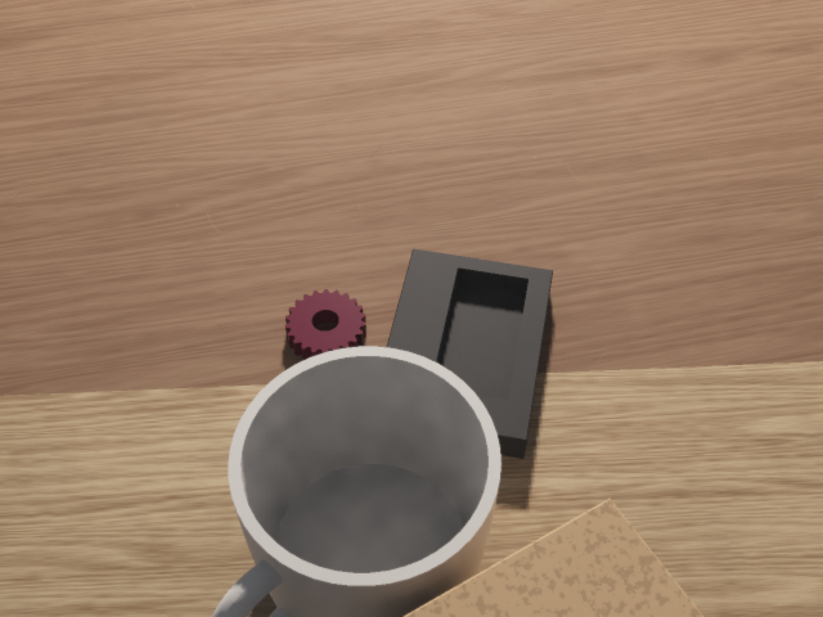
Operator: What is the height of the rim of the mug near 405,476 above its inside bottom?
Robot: 3in
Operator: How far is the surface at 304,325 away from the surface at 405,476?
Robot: 3in
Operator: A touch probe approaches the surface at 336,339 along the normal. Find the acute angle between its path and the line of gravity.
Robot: 1 degree
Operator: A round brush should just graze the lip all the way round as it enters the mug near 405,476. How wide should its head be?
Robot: 3in
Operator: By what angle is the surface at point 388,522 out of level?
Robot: 0 degrees
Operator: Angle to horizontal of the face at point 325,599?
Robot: 89 degrees
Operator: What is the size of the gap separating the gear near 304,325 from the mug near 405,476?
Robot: 2in
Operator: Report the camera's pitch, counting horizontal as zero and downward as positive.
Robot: 52 degrees
